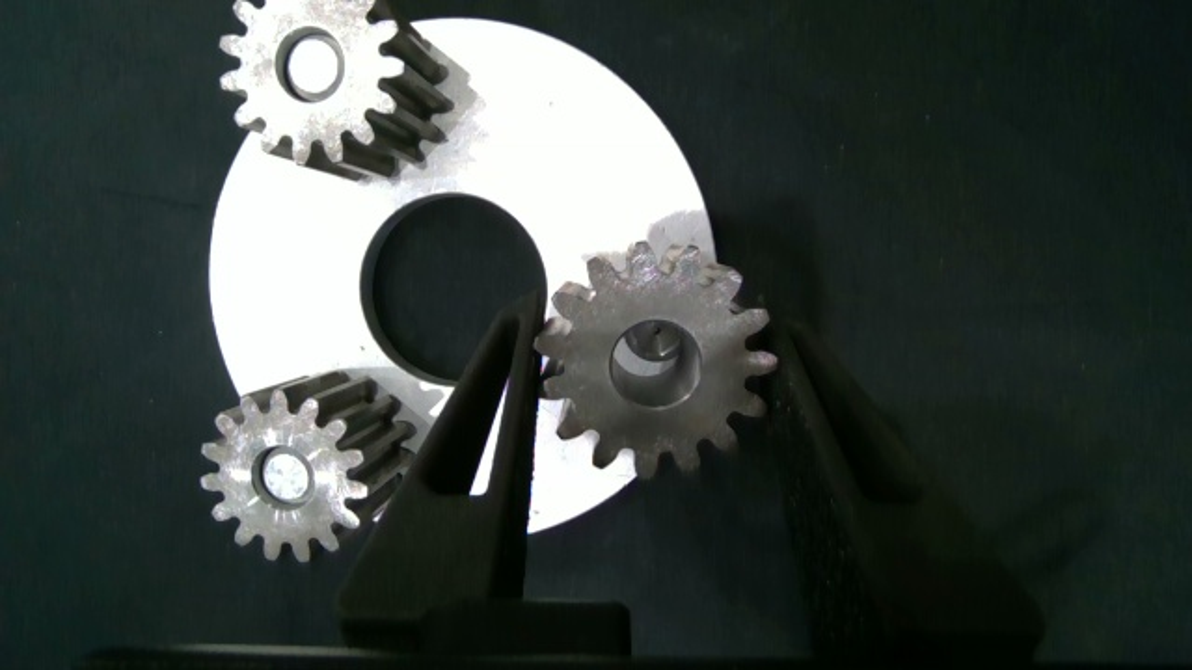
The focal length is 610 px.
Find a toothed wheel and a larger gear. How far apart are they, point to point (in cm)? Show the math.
Toothed wheel: at (663, 391), depth ≈ 11.3 cm
Larger gear: at (338, 75), depth ≈ 13.0 cm
Offset in the image plane ≈ 9.5 cm
Depth offset = 13.0 - 11.3 = 1.7 cm
Total distance = √(offset in the image plane² + depth offset²) = √(9.5² + 1.7²) = 9.7 cm
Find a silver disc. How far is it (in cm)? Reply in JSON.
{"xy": [561, 149], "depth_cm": 15.3}
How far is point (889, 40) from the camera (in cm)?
15.0
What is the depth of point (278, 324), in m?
0.163
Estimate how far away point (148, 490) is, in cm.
18.2
